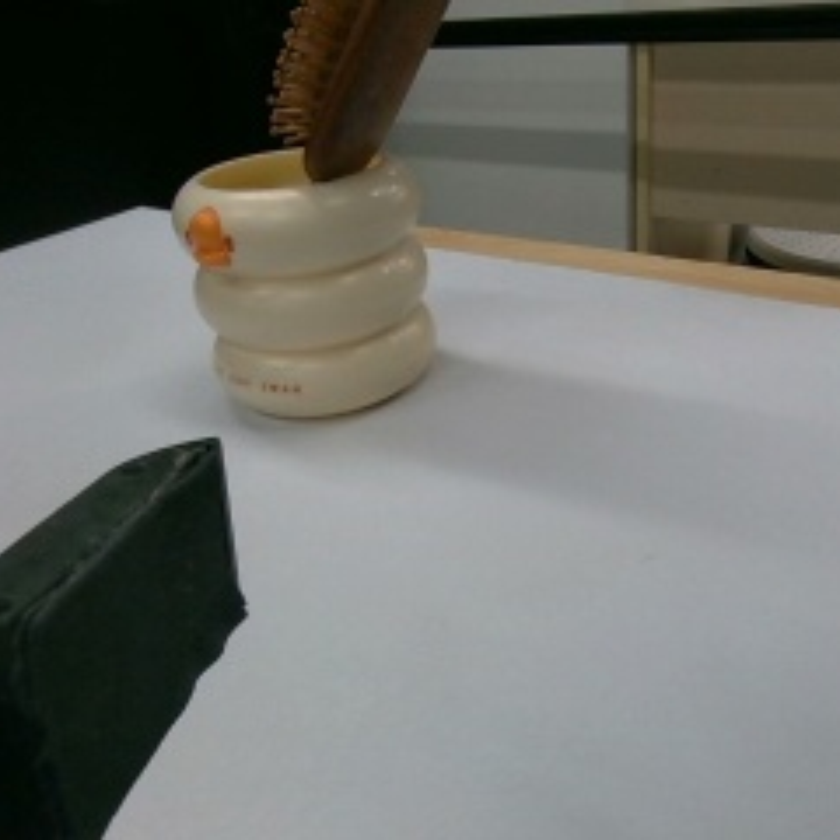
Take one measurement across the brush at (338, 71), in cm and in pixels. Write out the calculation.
Physical size ~ 4.4 cm
Edge pixels: (285, 46), (399, 100)
Size in the image = sqrt((399 - 285)**2 + (100 - 46)**2) = 126 px
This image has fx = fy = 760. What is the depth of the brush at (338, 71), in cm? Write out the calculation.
Depth = focal length * physical size / size in the image = 760 * 4.4 / 126 = 26.5 cm
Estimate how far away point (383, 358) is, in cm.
32.8
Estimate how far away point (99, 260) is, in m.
0.56
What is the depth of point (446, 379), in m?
0.36
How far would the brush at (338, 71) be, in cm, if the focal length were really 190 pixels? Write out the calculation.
Depth = focal length * physical size / size in the image = 190 * 4.4 / 126 = 6.6 cm
